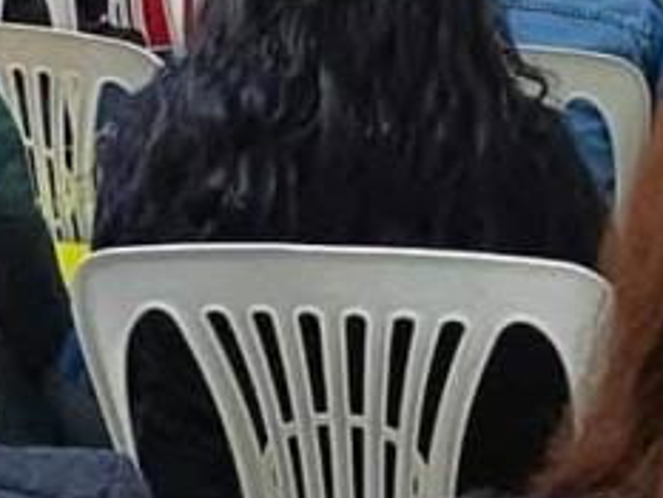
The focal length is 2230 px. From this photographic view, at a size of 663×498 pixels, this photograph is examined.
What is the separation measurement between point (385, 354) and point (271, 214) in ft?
0.86

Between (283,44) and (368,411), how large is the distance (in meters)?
0.37

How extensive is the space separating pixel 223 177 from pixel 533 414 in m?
0.35

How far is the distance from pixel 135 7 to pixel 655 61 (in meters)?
2.04

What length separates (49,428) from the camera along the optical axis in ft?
7.46

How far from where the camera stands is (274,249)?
1.77 m

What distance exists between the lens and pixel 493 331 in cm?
174

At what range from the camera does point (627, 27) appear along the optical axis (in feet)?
9.21

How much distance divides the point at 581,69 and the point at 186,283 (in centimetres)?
90

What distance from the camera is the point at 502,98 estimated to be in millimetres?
2011

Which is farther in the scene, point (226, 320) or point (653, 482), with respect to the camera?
point (226, 320)

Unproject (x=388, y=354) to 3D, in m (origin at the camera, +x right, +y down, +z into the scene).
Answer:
(0.04, 0.08, 1.77)

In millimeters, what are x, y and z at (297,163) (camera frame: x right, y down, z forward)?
(-30, -76, 1983)

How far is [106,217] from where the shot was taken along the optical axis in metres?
2.07

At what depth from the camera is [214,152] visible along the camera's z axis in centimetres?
200

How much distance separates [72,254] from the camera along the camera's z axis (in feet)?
8.01

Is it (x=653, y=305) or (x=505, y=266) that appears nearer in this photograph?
(x=653, y=305)

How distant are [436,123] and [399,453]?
32cm

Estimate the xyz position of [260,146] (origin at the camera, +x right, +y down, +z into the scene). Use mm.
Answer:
(-64, -92, 1994)

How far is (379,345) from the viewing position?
1.76 metres

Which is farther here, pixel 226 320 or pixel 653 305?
pixel 226 320
